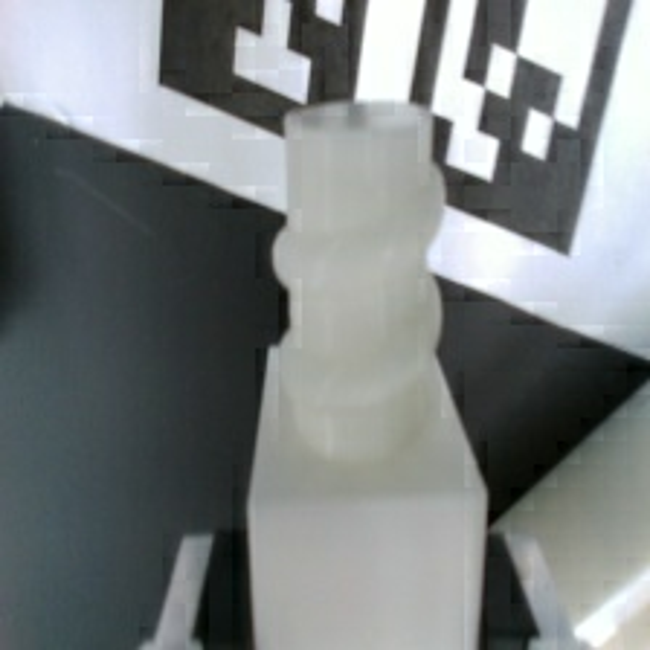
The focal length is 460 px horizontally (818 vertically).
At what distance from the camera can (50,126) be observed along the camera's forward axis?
118mm

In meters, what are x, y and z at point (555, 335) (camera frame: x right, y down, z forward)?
(0.064, 0.002, 0.130)

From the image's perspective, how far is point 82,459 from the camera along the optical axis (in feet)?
0.459

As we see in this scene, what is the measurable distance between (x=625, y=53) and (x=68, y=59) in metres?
0.138

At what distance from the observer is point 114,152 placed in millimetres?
119

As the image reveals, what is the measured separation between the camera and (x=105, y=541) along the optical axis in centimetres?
14.7

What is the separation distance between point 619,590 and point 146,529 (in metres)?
0.132

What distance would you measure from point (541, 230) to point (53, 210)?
5.13 inches

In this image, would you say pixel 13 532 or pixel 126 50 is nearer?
pixel 126 50

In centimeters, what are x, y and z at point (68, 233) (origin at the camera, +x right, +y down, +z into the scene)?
(-7.0, -1.3, 12.4)

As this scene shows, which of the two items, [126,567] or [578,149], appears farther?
[126,567]

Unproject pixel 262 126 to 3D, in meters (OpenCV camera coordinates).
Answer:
(-0.017, -0.028, 0.117)

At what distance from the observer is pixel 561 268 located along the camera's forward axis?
0.412 ft

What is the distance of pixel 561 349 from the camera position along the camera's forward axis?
0.131 meters

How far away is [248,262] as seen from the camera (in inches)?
4.94

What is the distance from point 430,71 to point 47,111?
3.82 inches

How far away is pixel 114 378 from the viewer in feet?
0.439

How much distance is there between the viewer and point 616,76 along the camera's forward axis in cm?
11.4

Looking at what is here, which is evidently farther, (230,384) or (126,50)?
(230,384)

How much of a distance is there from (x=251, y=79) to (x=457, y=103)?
0.052 m

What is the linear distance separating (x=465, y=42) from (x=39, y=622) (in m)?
0.168
